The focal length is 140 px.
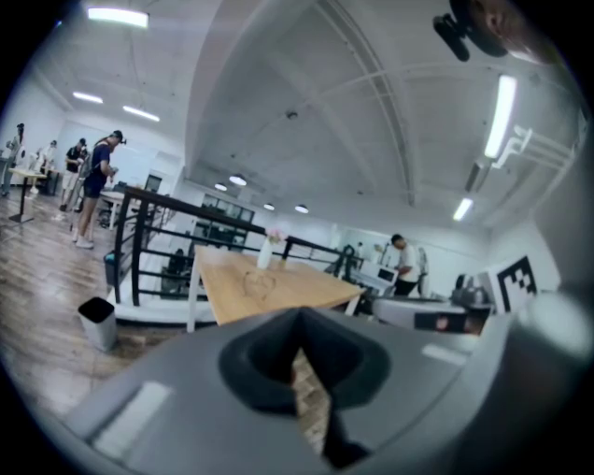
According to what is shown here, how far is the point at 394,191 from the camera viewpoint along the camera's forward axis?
4125mm

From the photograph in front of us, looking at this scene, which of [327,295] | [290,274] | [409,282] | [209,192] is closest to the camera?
[327,295]

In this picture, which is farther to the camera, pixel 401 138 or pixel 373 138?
pixel 373 138

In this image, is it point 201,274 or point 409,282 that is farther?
point 409,282

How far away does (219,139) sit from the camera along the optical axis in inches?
133.07

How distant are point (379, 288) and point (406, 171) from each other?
296.3cm

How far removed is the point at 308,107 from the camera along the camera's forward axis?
86.59 inches

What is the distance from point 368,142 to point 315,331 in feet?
12.497

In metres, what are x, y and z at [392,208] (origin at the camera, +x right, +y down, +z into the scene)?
(3.537, -1.057, 4.553)

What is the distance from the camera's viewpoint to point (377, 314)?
13.9cm

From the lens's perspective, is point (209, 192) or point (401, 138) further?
point (209, 192)

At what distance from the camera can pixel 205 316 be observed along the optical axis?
1.088 m

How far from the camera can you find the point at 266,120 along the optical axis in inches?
104.37

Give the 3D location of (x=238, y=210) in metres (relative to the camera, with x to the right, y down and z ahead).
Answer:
(-2.676, -1.222, 6.123)

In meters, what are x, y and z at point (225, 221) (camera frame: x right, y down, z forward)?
(-0.585, -0.134, 1.077)

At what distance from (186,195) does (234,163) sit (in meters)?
2.617

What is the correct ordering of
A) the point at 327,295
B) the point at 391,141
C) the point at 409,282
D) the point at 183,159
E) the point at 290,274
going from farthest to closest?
the point at 183,159 > the point at 391,141 > the point at 409,282 > the point at 290,274 > the point at 327,295

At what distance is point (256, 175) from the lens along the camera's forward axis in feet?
17.413

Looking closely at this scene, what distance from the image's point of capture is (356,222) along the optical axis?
17.056 ft

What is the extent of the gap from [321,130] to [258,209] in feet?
15.301

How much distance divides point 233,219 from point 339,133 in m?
3.058

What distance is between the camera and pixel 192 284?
2.900 feet

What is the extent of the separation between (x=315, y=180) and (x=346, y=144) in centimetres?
209.2
